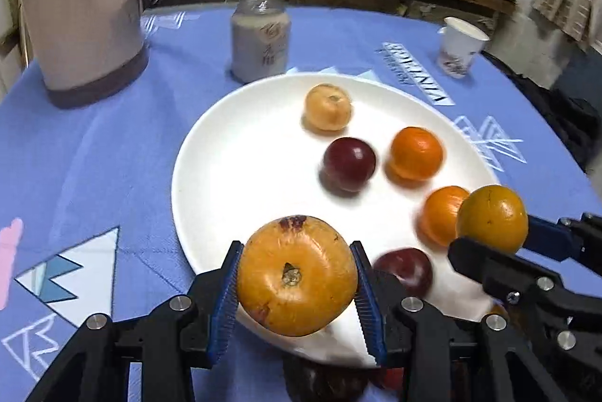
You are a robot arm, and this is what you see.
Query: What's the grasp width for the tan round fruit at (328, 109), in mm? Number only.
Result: 42
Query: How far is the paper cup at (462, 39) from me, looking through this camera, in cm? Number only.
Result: 34.8
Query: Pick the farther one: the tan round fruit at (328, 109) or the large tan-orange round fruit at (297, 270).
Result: tan round fruit
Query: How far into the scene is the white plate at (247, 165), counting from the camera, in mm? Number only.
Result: 227
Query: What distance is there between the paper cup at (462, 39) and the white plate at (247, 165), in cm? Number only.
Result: 36.5
